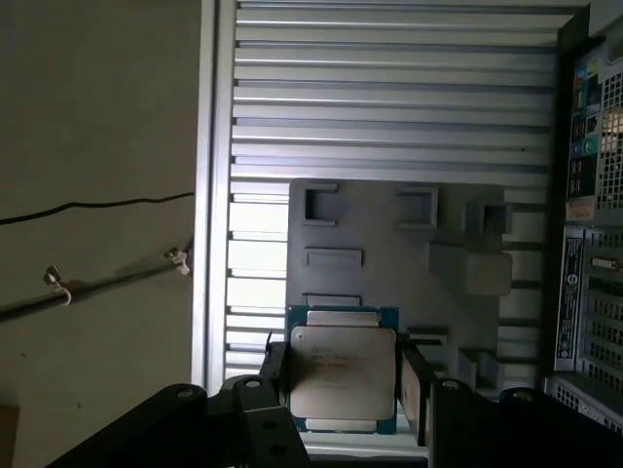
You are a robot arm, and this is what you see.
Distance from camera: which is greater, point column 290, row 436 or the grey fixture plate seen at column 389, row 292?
The grey fixture plate seen at column 389, row 292.
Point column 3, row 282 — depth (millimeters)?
1260 millimeters.
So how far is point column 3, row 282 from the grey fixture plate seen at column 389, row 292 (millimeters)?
1406 millimeters.
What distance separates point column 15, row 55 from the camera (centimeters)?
122.8 centimeters.
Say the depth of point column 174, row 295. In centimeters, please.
123.8 centimeters.
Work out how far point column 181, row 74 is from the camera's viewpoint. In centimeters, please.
121.0 centimeters.
